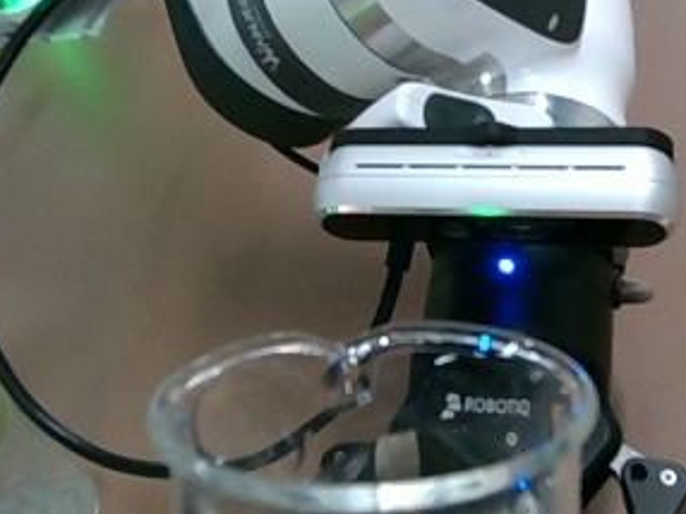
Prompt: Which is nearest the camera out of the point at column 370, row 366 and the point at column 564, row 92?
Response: The point at column 370, row 366 is closest.

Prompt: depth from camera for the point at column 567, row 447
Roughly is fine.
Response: It's about 5 inches away.

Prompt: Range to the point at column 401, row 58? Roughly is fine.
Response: Depth: 13 inches.

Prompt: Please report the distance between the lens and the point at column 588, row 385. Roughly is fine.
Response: Looks like 6 inches.

